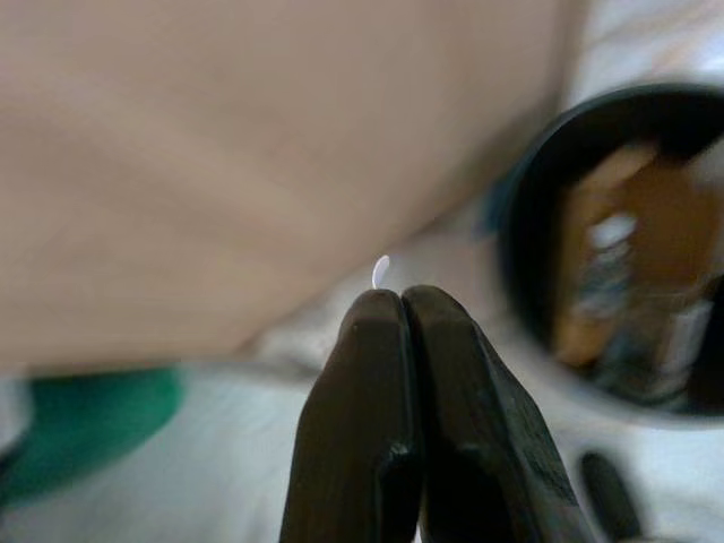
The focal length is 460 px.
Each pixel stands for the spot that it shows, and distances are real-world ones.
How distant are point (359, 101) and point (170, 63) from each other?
0.443ft

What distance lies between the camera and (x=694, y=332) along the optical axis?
0.429m

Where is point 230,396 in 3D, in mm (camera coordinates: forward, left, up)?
(821, 237, -224)

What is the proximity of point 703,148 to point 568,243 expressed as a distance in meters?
0.150

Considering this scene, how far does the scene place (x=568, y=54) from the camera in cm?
41.7

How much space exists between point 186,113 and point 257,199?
11.9 cm

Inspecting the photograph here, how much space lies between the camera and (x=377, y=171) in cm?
42.2

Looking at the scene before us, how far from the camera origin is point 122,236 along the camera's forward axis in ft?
1.023

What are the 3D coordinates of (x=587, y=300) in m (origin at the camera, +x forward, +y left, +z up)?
(0.529, -0.260, -0.034)

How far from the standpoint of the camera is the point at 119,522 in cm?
85.6

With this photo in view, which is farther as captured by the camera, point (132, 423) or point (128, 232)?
point (132, 423)

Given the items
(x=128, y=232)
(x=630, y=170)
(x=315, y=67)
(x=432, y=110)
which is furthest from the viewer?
(x=630, y=170)

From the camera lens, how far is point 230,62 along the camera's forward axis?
22.9 centimetres

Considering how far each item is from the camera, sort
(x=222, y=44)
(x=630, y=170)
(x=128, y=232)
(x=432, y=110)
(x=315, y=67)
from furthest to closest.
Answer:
(x=630, y=170), (x=432, y=110), (x=128, y=232), (x=315, y=67), (x=222, y=44)

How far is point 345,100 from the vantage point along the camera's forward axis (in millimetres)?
304

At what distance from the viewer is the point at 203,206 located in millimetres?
329

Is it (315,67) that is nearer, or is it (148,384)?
(315,67)

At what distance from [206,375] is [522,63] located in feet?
2.351

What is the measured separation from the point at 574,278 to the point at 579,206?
0.266 feet

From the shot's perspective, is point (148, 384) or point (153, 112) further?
point (148, 384)

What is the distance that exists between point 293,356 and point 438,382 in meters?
0.747

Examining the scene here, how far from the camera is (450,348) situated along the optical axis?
0.226 feet

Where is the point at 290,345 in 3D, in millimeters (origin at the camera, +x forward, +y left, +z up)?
(792, 125, -128)
